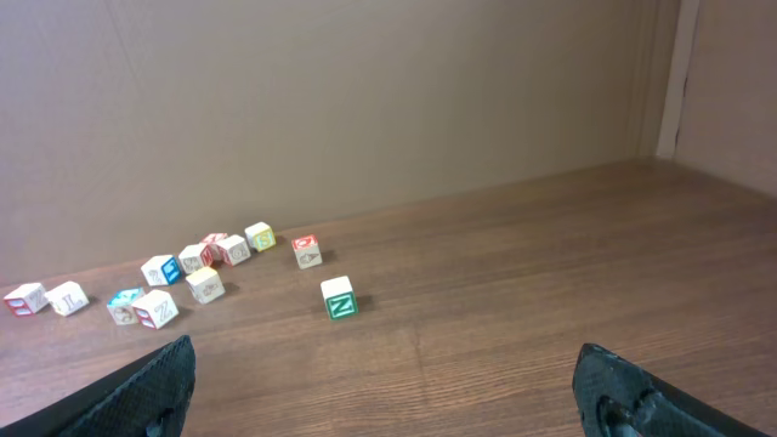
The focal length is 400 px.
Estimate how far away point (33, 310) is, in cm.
51.7
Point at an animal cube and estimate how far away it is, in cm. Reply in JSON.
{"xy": [154, 307], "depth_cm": 43.4}
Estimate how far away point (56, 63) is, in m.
0.499
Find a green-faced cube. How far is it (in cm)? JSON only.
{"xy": [335, 287], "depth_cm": 40.9}
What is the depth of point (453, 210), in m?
0.596
